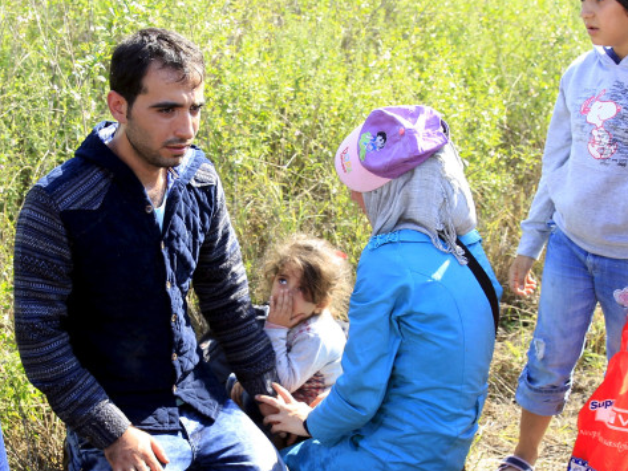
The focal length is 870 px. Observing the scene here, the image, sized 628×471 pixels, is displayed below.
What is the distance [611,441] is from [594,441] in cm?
6

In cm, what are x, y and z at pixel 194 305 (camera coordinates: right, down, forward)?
(-52, 31, 377)

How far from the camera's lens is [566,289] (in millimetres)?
3010

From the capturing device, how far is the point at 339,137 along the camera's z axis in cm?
441

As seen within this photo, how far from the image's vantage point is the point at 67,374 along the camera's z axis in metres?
2.59

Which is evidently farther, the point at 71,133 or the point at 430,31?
the point at 430,31

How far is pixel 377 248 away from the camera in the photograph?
2727 millimetres

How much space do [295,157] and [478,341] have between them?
1.97m

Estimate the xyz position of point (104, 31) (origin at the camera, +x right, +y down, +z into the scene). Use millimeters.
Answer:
(-898, -876, 3718)

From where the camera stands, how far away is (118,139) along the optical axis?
2.77 metres

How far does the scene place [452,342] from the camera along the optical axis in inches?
106

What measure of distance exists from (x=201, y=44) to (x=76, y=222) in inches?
69.4

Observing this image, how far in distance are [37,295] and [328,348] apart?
3.79 feet

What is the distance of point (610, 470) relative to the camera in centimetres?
274

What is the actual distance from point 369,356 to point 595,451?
0.80 m

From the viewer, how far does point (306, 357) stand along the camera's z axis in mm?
3280

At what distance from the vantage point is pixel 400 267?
266cm

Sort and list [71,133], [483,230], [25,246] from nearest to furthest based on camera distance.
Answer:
[25,246], [71,133], [483,230]

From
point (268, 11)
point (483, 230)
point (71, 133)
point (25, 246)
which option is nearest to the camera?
point (25, 246)

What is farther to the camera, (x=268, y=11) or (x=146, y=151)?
(x=268, y=11)

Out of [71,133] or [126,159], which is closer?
[126,159]

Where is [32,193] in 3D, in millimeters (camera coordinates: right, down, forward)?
(-841, -127, 2599)

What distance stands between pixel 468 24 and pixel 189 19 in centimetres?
274
